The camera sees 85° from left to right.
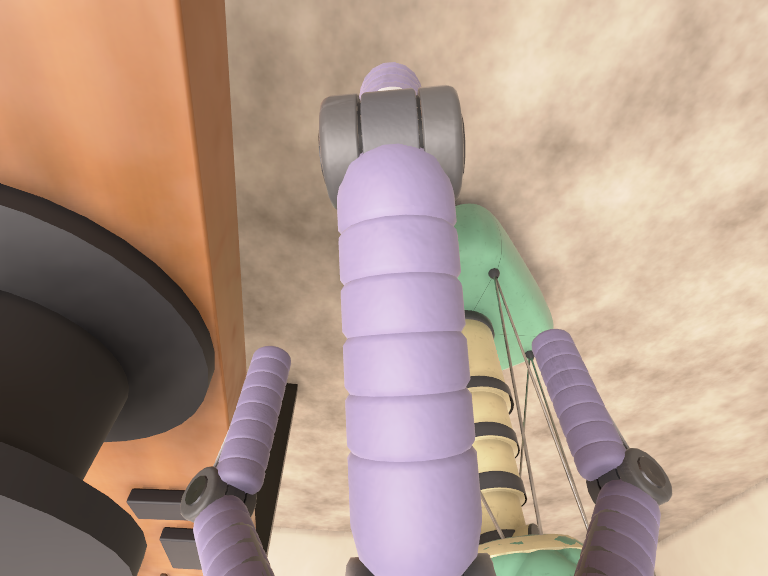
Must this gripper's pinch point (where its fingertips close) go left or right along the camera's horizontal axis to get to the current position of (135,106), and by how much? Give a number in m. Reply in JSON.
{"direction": "left", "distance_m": 0.095}

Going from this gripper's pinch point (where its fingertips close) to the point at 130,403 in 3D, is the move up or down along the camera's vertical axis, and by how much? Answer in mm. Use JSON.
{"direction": "down", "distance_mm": 64}

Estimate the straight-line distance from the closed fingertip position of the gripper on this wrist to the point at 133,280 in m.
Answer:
0.127

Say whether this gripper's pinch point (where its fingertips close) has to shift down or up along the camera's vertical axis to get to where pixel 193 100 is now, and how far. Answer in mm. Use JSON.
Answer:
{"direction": "up", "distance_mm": 66}

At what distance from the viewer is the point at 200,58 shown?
0.493 feet

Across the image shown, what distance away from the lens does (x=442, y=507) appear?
1.50 inches

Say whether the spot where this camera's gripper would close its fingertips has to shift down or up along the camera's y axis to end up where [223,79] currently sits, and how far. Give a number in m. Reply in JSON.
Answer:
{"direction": "up", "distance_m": 0.089}

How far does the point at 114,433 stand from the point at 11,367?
0.385 feet

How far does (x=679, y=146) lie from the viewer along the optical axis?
1027 millimetres

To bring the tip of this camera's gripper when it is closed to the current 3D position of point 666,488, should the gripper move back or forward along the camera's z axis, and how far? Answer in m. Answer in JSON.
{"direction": "back", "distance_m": 0.027}

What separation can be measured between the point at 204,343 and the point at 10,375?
0.076 metres

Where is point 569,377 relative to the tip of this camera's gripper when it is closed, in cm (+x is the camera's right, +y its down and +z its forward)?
(5.0, 2.8, -0.5)

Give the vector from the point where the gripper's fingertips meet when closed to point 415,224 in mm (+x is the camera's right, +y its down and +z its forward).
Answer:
(-3, -6, -91)

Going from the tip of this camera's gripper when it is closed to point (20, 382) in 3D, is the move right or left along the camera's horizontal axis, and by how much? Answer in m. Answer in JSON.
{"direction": "left", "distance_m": 0.146}

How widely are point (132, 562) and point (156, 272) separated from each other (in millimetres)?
116

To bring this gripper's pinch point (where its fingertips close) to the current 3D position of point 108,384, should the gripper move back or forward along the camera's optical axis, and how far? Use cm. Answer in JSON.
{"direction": "forward", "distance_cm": 6.4}

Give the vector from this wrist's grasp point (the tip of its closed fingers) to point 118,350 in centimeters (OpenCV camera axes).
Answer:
(-13.4, 3.1, 6.8)

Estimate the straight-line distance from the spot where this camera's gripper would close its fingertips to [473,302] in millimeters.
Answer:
990

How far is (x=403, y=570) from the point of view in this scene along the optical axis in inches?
1.48

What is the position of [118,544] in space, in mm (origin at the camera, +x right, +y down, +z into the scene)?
(-93, 90, 146)
